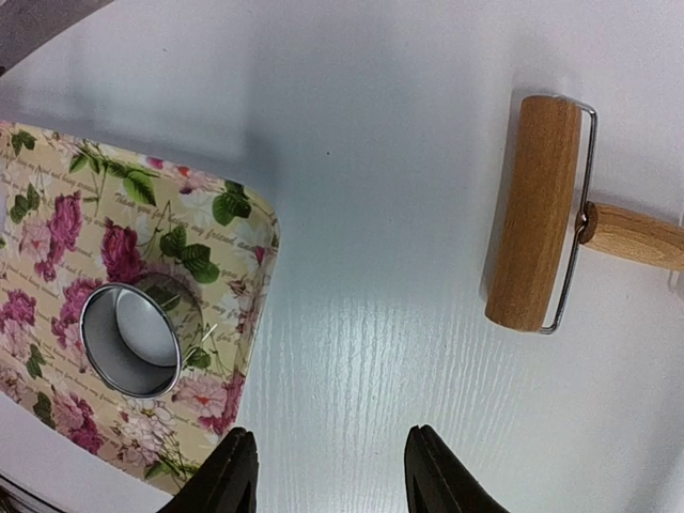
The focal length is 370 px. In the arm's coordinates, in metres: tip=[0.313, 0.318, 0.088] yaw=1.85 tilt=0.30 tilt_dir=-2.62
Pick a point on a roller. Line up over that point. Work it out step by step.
Roller: pixel (547, 149)
Where the gripper would land: (353, 328)
Error right in the image ≈ 0.085 m
Error up in the image ≈ 0.089 m
Image right, in the arm's axes = (cos(yaw), sin(yaw)) = (cos(1.85), sin(1.85)) = (-0.276, 0.961)
Image up, in the arm's axes = (-sin(yaw), cos(yaw)) = (-0.961, -0.276)
Move = error right · image right + error up · image up = 0.085 · (-0.276, 0.961) + 0.089 · (-0.961, -0.276) = (-0.109, 0.057) m
Target = tip + move = (0.313, 0.318) + (-0.109, 0.057) = (0.204, 0.375) m
Distance to move = √((-0.109)² + 0.057²) = 0.123 m
Lined up before moving (within 0.02 m)? 0.123 ≥ 0.02, so no
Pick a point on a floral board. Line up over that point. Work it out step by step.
Floral board: pixel (100, 214)
Where the gripper would land: (353, 328)
Error right in the image ≈ -0.142 m
Error up in the image ≈ 0.063 m
Image right, in the arm's axes = (cos(yaw), sin(yaw)) = (cos(1.85), sin(1.85)) = (-0.276, 0.961)
Image up, in the arm's axes = (-sin(yaw), cos(yaw)) = (-0.961, -0.276)
Move = error right · image right + error up · image up = -0.142 · (-0.276, 0.961) + 0.063 · (-0.961, -0.276) = (-0.021, -0.154) m
Target = tip + move = (0.313, 0.318) + (-0.021, -0.154) = (0.292, 0.164) m
Distance to move = √((-0.021)² + (-0.154)²) = 0.155 m
Lined up before moving (within 0.02 m)? 0.155 ≥ 0.02, so no
